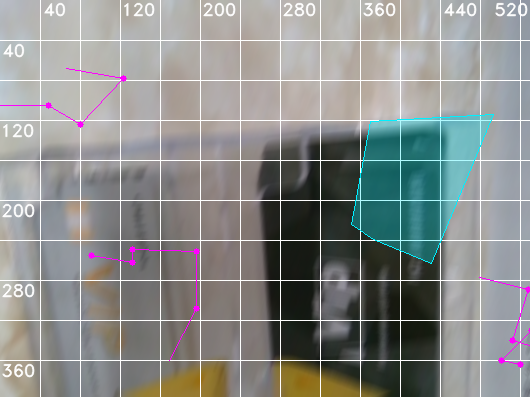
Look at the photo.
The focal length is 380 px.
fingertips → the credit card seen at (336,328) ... 3.3 centimeters
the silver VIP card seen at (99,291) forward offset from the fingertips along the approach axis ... 2.1 centimeters
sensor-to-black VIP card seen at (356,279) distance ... 10.7 centimeters
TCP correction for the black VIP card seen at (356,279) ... 3.0 centimeters right, then 1.5 centimeters up
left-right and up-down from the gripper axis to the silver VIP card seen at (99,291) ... 4.3 centimeters left, then 1.2 centimeters up
